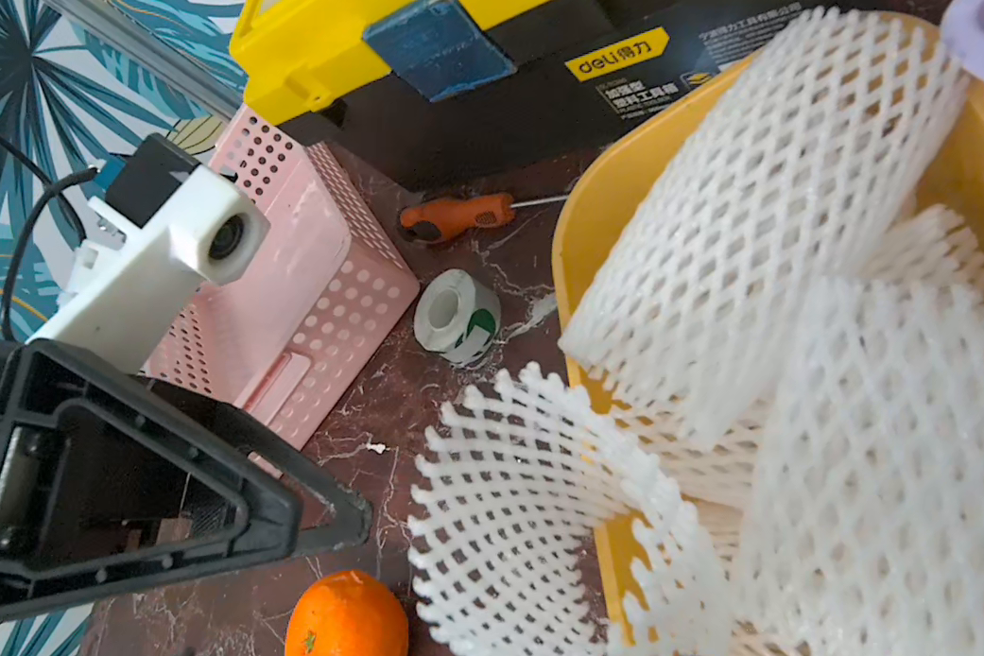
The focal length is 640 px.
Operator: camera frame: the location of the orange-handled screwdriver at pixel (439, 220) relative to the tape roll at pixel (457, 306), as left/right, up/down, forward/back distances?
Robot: 1.2cm left; 5.9cm up; 3.5cm forward
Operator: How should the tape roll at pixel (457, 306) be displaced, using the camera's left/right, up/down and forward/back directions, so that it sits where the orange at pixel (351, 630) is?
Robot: 6.2cm left; 16.7cm down; 7.8cm back
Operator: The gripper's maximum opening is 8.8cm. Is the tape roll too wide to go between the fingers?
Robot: no
